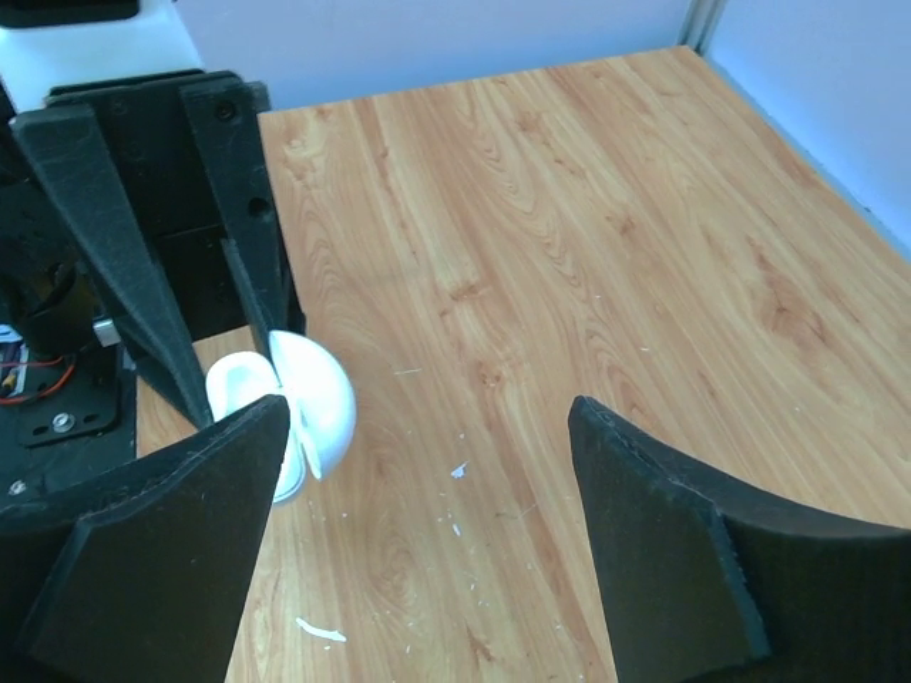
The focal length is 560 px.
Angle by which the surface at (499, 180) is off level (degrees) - 0°
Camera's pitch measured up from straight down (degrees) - 34°
